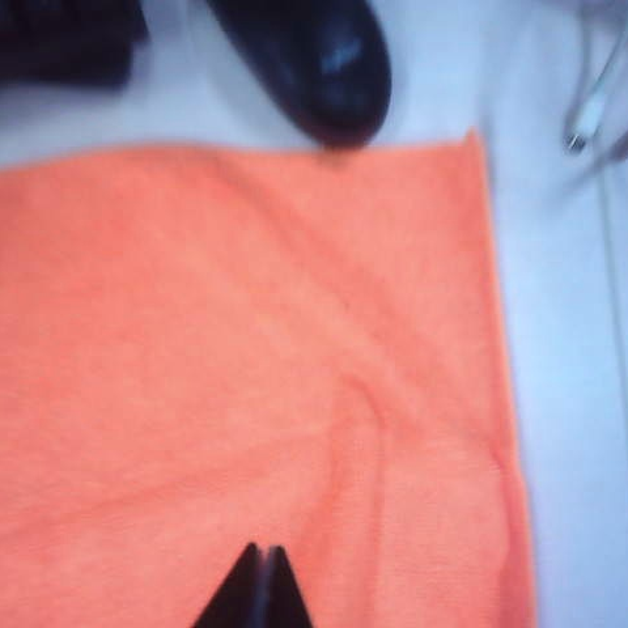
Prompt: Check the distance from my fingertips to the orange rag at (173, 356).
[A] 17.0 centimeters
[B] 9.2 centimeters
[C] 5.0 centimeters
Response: [A]

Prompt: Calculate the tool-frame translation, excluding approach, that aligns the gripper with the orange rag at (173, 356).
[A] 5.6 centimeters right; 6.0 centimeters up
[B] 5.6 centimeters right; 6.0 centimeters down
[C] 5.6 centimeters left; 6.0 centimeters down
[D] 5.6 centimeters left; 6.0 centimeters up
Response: [C]

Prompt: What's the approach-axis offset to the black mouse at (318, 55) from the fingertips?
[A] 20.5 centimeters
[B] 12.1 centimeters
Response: [A]

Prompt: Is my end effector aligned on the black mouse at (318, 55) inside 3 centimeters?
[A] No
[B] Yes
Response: [A]

